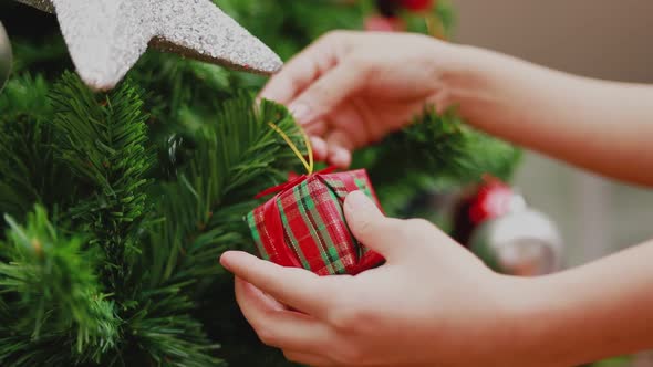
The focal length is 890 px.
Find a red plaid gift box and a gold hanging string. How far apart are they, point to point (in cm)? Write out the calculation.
Red plaid gift box: pixel (313, 226), depth: about 39.3 cm
Gold hanging string: pixel (296, 148), depth: about 43.1 cm
Difference across the image: about 3.7 cm
Depth difference = 43.1 - 39.3 = 3.8 cm
Distance = sqrt(difference across the image^2 + depth difference^2) = sqrt(3.7^2 + 3.8^2) = 5.3 cm
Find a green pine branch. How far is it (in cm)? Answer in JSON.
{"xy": [106, 164], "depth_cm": 36.2}
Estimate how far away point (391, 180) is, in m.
0.56
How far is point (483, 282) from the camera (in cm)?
36.2
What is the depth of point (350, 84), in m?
0.51
